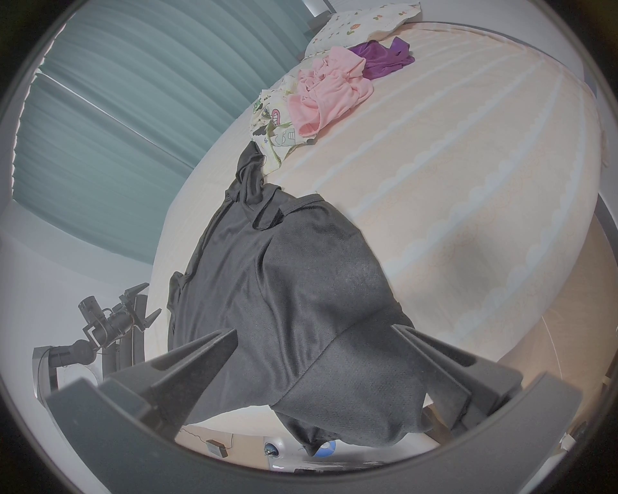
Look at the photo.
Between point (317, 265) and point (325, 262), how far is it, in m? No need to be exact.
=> ~0.01m
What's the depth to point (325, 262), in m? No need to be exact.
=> ~0.17m
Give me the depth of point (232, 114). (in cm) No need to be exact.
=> ~111cm
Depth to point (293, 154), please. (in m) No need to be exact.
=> ~0.30m
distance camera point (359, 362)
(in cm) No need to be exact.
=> ~12cm
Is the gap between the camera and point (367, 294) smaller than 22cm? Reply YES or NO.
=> YES
